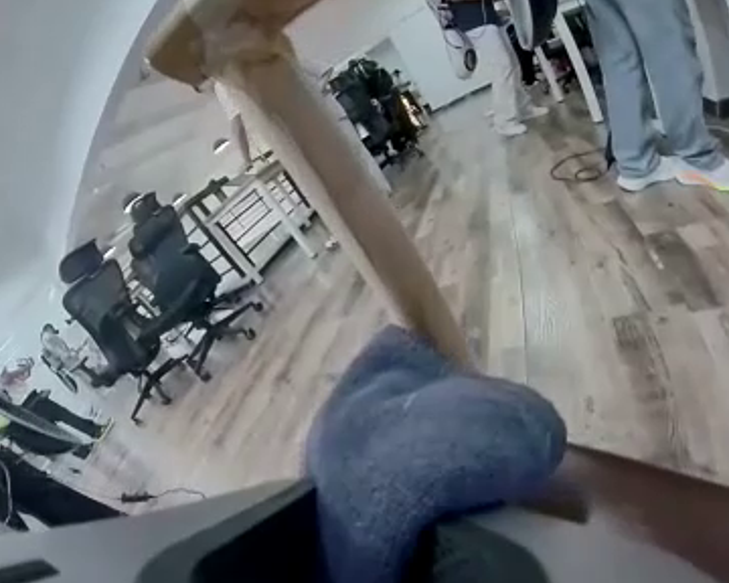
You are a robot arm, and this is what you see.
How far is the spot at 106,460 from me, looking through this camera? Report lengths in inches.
65.6

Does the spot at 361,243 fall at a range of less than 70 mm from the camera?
No

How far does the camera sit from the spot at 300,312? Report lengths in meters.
1.656

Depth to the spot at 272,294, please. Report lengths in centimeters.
223.7

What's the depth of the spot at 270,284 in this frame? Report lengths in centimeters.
249.1

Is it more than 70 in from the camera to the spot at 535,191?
No

